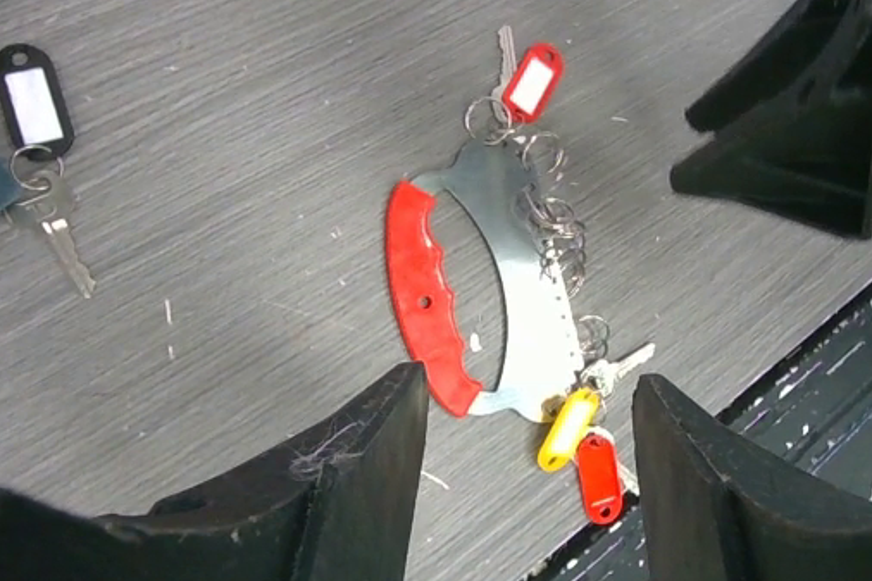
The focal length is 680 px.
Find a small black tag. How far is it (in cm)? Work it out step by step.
Location: (26, 81)
Endpoints: (15, 46), (49, 160)
Apparent size = √((49 − 15)² + (160 − 46)²) = 119 px
True size ≈ 4.7 cm
Distance from the camera = focal length × true size ÷ apparent size = 680 × 4.7 ÷ 119 = 26.9 cm
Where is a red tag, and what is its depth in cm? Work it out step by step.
Location: (528, 93)
Endpoints: (516, 73), (552, 94)
Apparent size = √((552 − 516)² + (94 − 73)²) = 42 px
True size ≈ 2.2 cm
Distance from the camera = focal length × true size ÷ apparent size = 680 × 2.2 ÷ 42 = 35.6 cm
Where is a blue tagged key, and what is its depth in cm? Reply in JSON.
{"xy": [4, 190], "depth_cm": 24.7}
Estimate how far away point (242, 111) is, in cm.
30.2
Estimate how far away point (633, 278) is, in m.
0.377
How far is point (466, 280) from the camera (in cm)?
34.0
